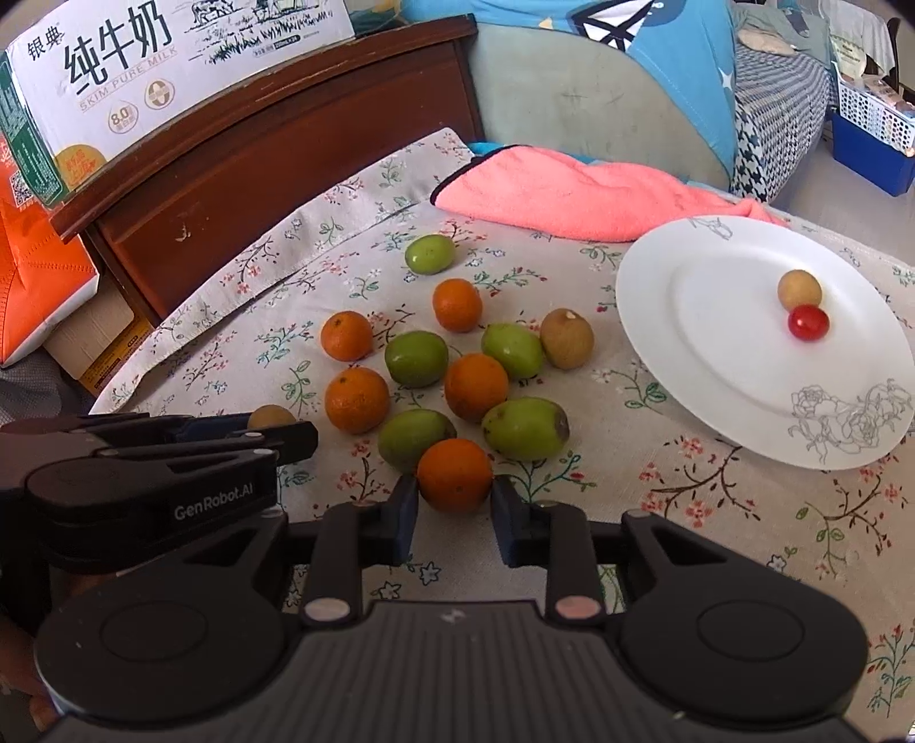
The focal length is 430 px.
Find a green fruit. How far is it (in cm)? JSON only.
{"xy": [413, 434], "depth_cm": 18.5}
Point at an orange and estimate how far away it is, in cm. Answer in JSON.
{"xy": [454, 473], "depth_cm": 14.0}
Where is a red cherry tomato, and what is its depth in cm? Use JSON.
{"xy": [808, 321], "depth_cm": 17.3}
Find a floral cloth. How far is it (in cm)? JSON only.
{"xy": [714, 514], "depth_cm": 14.8}
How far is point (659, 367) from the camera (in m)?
0.187
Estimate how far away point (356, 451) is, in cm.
21.6
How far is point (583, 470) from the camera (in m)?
0.178
